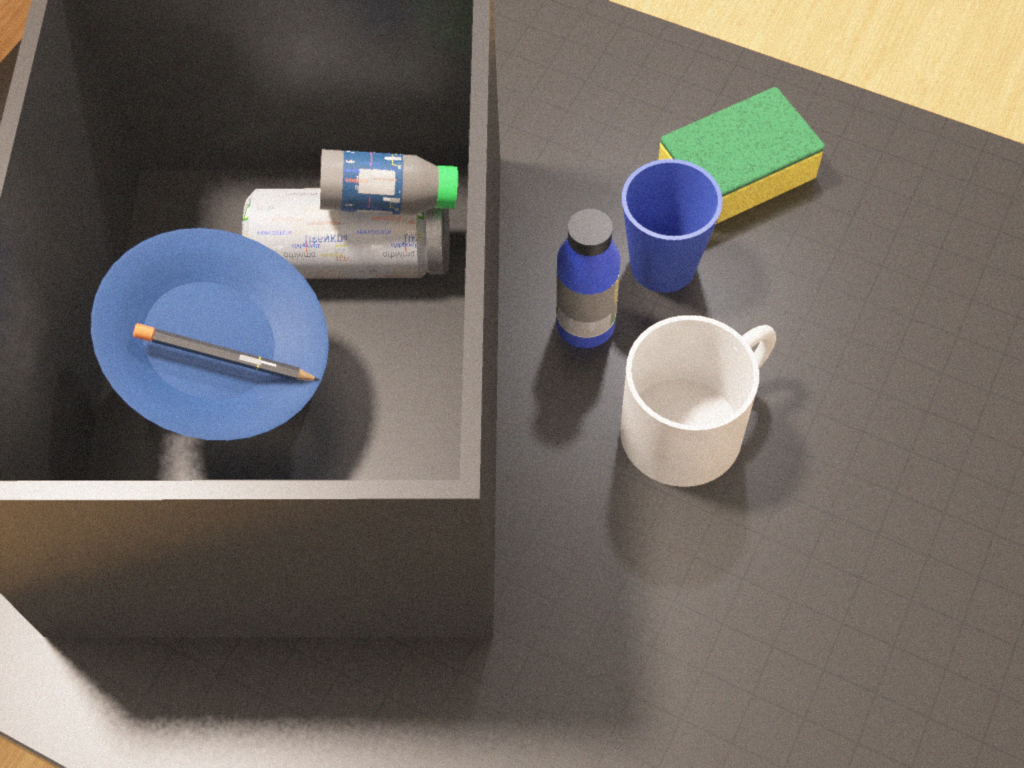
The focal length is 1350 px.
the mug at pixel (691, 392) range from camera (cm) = 98
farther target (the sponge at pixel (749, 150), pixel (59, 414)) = sponge at pixel (749, 150)
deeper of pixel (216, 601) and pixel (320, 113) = pixel (320, 113)
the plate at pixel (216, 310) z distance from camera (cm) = 92
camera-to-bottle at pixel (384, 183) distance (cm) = 94
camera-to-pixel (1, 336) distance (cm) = 81
